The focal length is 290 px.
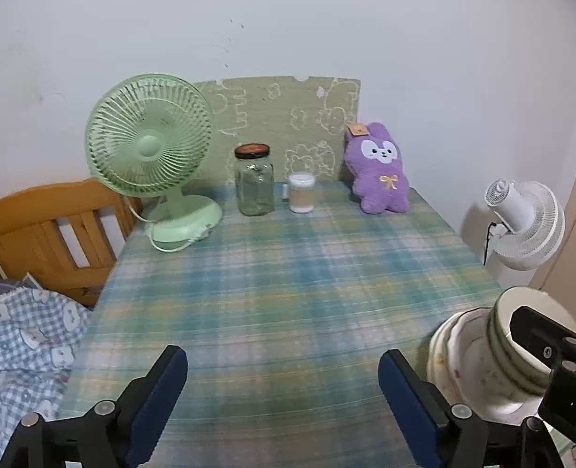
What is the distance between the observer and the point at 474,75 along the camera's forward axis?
1.919 feet

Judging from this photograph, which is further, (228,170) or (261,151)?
(228,170)

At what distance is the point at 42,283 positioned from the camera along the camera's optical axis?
71.2cm

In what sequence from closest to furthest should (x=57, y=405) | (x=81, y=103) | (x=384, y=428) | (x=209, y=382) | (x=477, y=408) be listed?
1. (x=477, y=408)
2. (x=384, y=428)
3. (x=209, y=382)
4. (x=57, y=405)
5. (x=81, y=103)

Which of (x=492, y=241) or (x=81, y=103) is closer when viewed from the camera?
(x=81, y=103)

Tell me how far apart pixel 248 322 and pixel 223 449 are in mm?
173

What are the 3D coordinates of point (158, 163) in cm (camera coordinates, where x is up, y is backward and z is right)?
(11.5, -40.6, -19.8)

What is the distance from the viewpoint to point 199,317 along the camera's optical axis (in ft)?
1.228

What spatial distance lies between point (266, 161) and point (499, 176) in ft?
2.558

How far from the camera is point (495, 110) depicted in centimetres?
64.1

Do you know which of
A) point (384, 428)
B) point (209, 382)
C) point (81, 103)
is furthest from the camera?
point (81, 103)

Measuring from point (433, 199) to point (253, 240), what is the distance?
1.894 feet

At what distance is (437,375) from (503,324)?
0.093 metres

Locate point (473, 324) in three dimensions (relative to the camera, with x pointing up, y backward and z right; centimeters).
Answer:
(-10.5, -29.3, 23.3)

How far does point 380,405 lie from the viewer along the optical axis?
264mm

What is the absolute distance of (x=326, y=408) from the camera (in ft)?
0.869

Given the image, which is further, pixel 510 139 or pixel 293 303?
pixel 510 139

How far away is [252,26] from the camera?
500 millimetres

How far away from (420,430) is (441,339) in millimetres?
269

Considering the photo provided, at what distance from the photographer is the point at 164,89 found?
355 mm

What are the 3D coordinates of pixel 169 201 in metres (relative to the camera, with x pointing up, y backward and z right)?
(0.072, -0.551, -0.240)

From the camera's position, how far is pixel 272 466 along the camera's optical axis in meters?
0.210

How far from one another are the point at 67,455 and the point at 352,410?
0.284m
